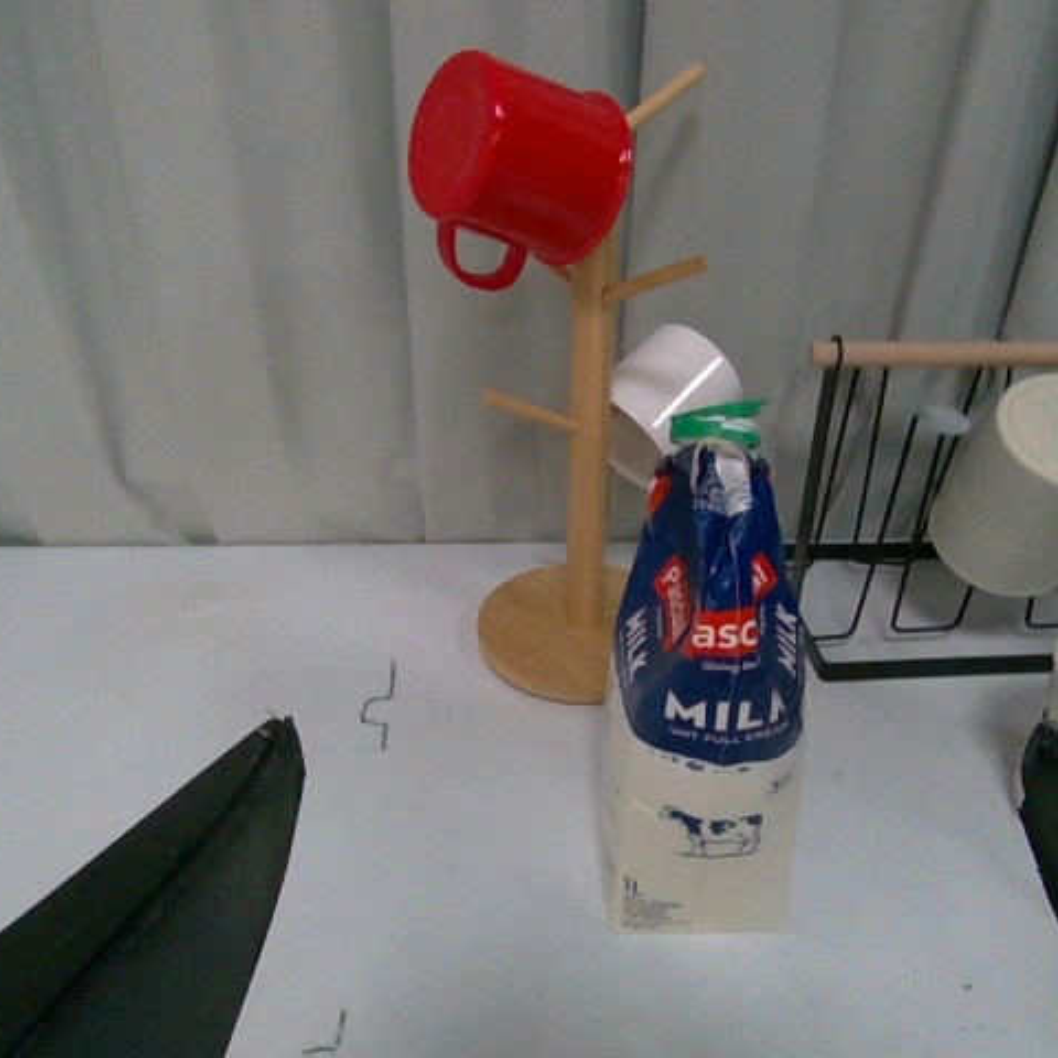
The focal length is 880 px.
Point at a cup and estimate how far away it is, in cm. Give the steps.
Location: (519, 155)
Edge pixels: (411, 146), (615, 216)
Size in the image = sqrt((615 - 411)**2 + (216 - 146)**2) = 216 px
Actual size ~ 9.0 cm
Distance from the camera = focal length * actual size / size in the image = 880 * 9.0 / 216 = 36.7 cm
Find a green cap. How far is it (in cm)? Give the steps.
Location: (726, 419)
Edge pixels: (671, 423), (754, 423)
Size in the image = 754 - 671 = 83 px
Actual size ~ 2.8 cm
Distance from the camera = focal length * actual size / size in the image = 880 * 2.8 / 83 = 29.7 cm
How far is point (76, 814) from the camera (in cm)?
41.4
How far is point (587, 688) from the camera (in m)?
0.479
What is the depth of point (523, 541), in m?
0.628
